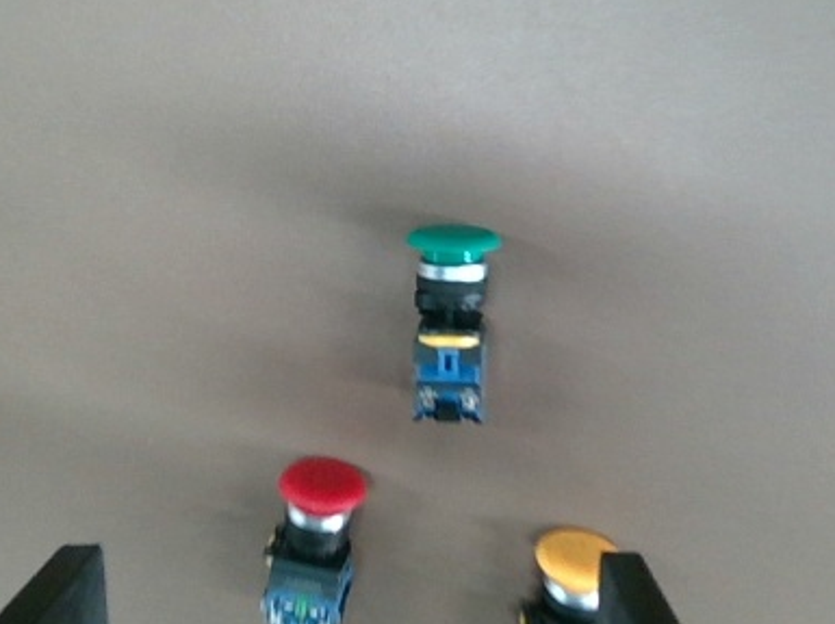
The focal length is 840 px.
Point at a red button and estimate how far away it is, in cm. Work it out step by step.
Pixel: (319, 486)
Opposite edges: (280, 486), (365, 486)
Size in pixels = 365 - 280 = 85 px
Physical size ≈ 3.7 cm
Depth = focal length · physical size / size in pixels = 840 · 3.7 / 85 = 36.6 cm
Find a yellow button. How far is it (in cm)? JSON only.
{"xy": [567, 551], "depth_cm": 37.0}
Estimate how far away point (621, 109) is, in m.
0.346
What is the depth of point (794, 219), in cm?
34.7
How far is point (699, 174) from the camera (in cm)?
34.7
